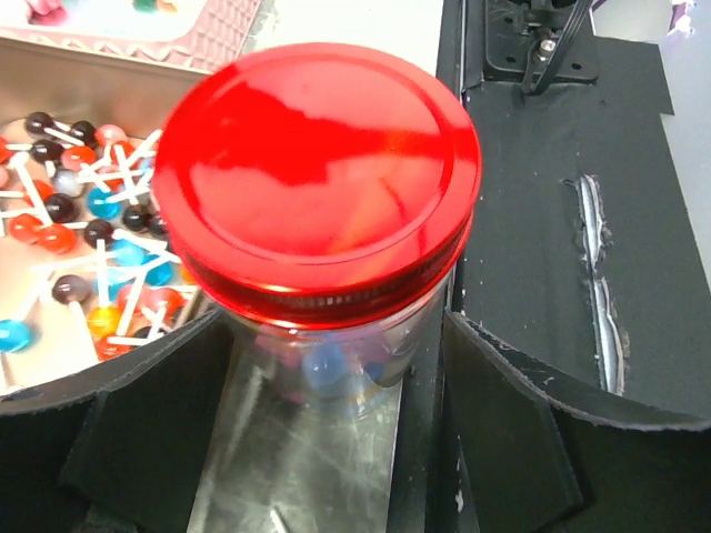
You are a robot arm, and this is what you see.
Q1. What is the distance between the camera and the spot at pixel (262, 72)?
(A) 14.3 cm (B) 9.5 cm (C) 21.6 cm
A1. B

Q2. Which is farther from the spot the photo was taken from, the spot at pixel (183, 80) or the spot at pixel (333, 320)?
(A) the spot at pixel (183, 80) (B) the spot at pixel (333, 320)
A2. A

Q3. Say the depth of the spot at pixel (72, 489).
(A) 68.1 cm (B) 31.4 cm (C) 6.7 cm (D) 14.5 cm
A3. C

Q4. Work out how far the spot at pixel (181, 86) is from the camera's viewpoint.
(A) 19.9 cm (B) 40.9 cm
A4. A

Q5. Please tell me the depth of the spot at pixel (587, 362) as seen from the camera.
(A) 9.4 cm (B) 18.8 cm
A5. B

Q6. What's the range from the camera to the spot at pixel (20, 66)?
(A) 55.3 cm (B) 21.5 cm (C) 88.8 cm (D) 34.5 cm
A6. B

